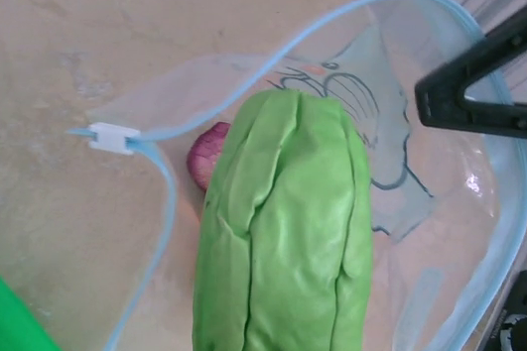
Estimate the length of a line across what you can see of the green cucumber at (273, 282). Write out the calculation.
True size ≈ 3.5 cm
Endpoints: (196, 276), (369, 291)
Size in pixels = √((369 − 196)² + (291 − 276)²) = 174 px
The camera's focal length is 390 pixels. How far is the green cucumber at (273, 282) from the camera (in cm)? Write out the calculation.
Depth = focal length × true size / size in pixels = 390 × 3.5 / 174 = 7.8 cm
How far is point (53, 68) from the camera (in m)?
0.355
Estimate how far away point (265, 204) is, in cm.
7.1
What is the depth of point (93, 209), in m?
0.329
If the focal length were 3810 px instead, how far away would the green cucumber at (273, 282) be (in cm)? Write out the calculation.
Depth = focal length × true size / size in pixels = 3810 × 3.5 / 174 = 76.6 cm
